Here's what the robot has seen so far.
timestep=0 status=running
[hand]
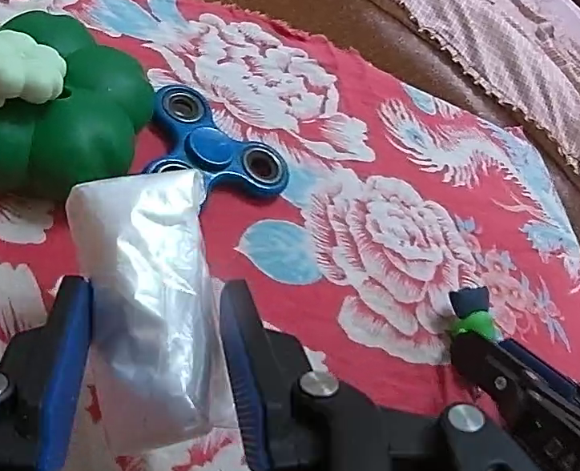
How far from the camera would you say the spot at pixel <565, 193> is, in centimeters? 71.1 cm
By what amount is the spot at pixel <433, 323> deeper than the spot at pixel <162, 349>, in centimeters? 12.7 cm
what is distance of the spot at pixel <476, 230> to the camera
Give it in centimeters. 30.1 cm
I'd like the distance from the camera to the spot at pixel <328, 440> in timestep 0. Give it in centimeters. 7.6 cm
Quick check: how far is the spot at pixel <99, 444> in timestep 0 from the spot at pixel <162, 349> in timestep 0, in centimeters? 5.4 cm
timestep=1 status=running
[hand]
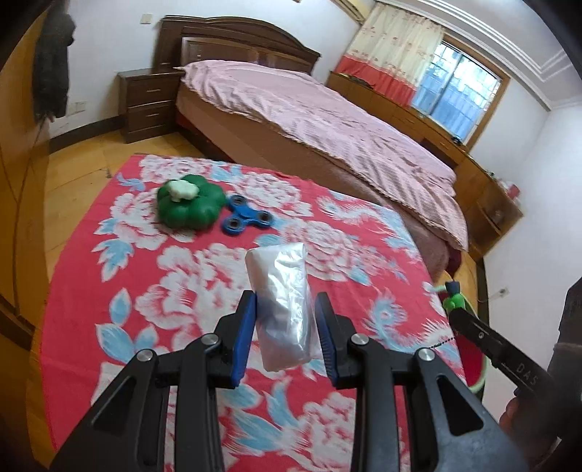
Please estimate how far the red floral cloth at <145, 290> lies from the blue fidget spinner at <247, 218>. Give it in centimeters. 15.8 cm
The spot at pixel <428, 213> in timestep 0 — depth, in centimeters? 28.3 cm
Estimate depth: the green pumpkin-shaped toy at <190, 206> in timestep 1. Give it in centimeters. 24.4 cm
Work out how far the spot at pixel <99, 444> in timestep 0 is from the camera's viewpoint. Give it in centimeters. 13.7 cm
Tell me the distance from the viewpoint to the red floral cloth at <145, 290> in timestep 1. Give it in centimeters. 18.6 cm
